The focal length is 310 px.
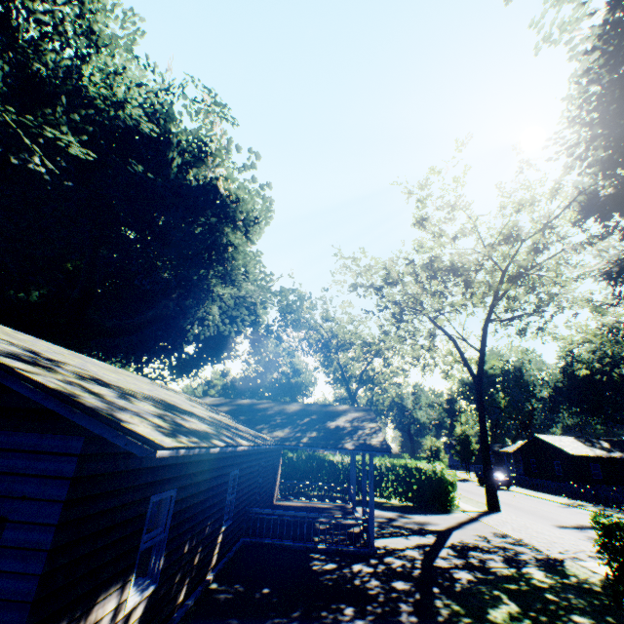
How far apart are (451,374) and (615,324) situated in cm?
3358

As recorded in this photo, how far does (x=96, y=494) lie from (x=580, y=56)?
1989cm

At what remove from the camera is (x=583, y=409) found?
53281 millimetres

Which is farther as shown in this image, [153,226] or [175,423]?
[153,226]

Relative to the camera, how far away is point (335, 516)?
1201 centimetres

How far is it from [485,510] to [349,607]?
19.2 m

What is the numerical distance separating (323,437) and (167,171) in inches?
630

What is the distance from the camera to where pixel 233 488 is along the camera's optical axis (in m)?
10.8

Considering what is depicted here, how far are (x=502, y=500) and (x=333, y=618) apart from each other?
28373mm

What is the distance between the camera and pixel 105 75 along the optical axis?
13.6 m

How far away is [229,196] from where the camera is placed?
18609 millimetres

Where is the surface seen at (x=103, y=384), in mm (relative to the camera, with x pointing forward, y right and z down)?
(5727, -3821, 1333)

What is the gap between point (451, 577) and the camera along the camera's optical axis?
10055mm

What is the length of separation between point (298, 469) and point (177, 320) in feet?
51.7

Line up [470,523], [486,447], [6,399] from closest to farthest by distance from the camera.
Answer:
[6,399] < [470,523] < [486,447]

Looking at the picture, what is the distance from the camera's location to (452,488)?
22.0 m

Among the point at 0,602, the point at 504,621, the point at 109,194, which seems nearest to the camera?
the point at 0,602

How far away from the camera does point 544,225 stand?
68.4 feet

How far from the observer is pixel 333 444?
1268 centimetres

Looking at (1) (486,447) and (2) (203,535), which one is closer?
(2) (203,535)

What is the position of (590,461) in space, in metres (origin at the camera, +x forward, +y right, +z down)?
(37.34, 33.32, 17.91)

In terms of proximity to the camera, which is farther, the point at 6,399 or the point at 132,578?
the point at 132,578

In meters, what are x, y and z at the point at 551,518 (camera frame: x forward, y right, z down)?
(21.25, 16.30, 14.04)
